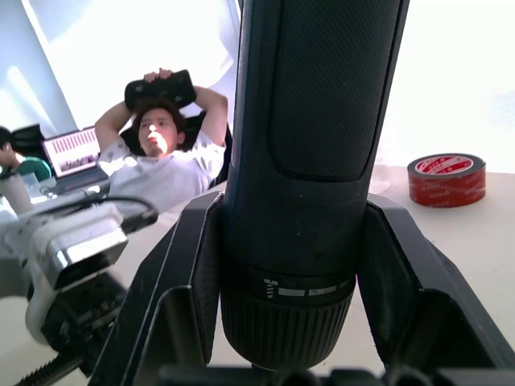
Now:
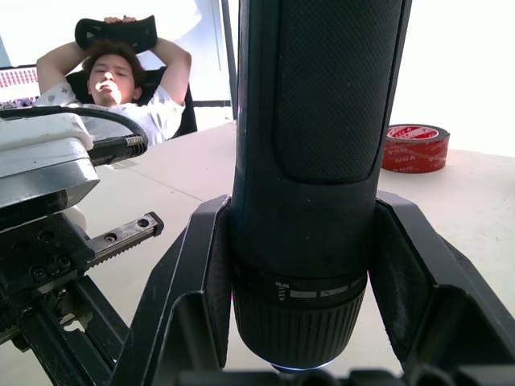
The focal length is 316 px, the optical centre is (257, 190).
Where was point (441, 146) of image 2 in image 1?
[476, 178]
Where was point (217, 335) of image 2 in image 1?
on the gripper
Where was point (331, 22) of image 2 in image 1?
on the gripper
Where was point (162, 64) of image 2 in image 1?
[202, 110]
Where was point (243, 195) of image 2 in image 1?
on the gripper
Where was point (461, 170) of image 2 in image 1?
[503, 198]
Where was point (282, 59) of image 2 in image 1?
on the gripper
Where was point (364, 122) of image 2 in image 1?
on the gripper
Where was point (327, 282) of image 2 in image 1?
on the gripper
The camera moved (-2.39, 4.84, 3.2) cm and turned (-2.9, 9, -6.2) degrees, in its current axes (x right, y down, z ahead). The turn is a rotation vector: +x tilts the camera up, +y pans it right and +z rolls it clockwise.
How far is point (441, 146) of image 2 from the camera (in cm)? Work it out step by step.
In image 1: (476, 178)
Lens distortion: small
Corrected for the turn = (476, 178) rotated by (2.9, -9, 6.2) degrees = (410, 183)
Disparity in y = 183 - 146 = 37 px
Pixels from centre = 183 - 190 = -7 px
Depth = (focal length * move down - pixels from centre * move ahead) / disparity = (316 * 4.84 - (-7) * 3.2) / 37 = (1529.44 - (-22.4)) / 37 = 1551.84 / 37 = 41.9 cm
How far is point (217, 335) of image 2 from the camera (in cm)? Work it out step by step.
In image 1: it moves with the camera, so can't triangulate
Depth: about 6.7 cm
